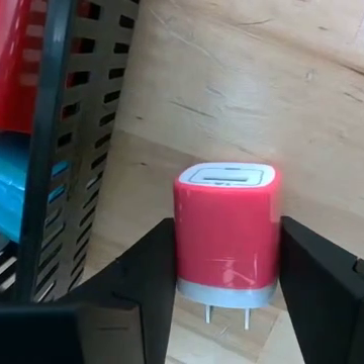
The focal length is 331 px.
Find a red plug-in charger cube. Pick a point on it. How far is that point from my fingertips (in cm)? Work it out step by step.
Where the fingertips would meet: at (235, 237), depth: about 10.9 cm
Red plug-in charger cube: at (226, 235), depth: about 8.6 cm
Forward = object depth - fingertip depth = 8.6 - 10.9 = -2.3 cm
Right of the fingertips: about -0.4 cm
Down from the fingertips: about -0.5 cm
Straight-line distance = sqrt(forward^2 + right^2 + down^2) = sqrt((-2.3)^2 + (-0.4)^2 + (-0.5)^2) = 2.4 cm
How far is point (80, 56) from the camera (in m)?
0.071
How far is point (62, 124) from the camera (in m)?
0.071
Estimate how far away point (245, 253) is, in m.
0.087
